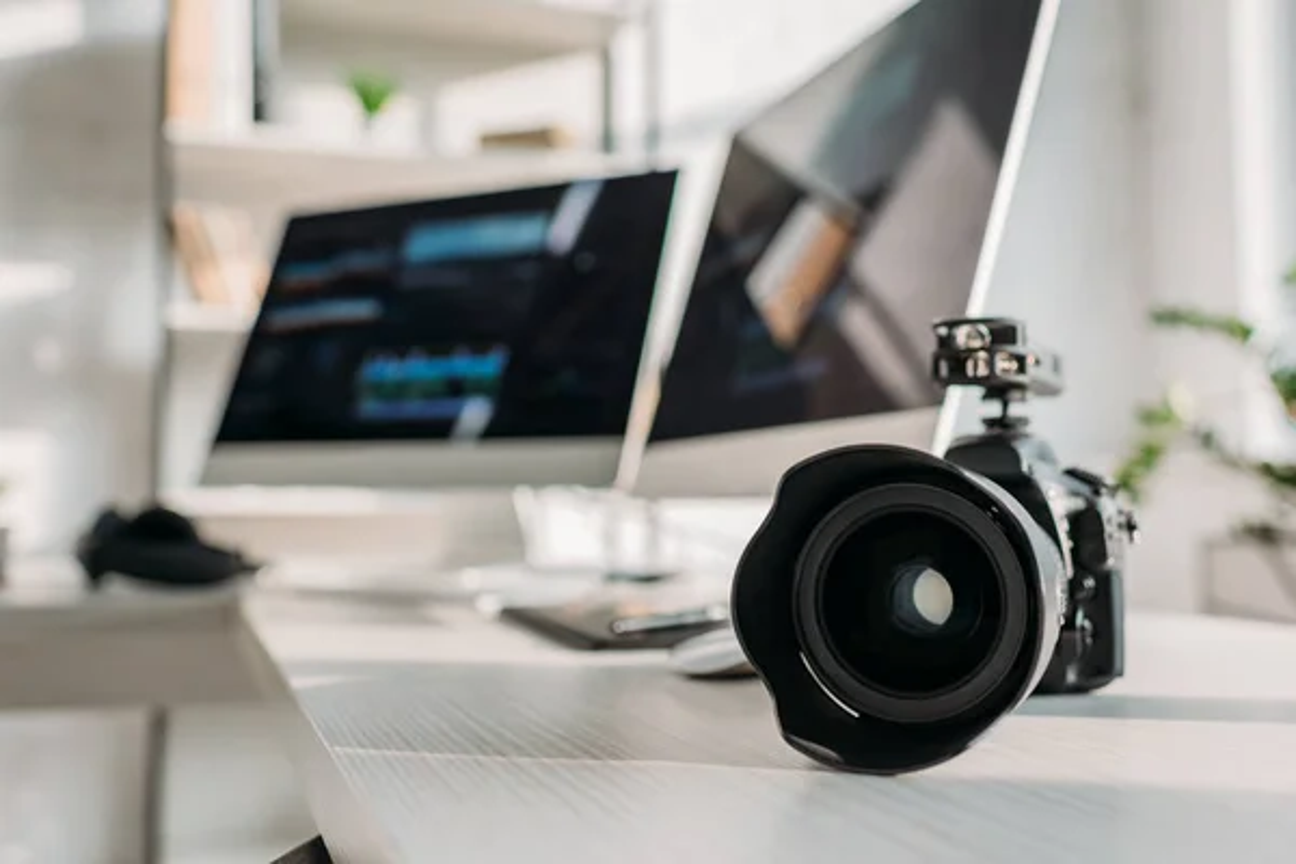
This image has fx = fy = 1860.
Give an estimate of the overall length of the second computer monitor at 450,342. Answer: Around 57 centimeters.
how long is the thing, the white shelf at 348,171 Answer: Around 73 centimeters.
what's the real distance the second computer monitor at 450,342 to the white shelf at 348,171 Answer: Around 88 centimeters.
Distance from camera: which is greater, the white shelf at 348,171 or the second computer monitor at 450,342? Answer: The white shelf.
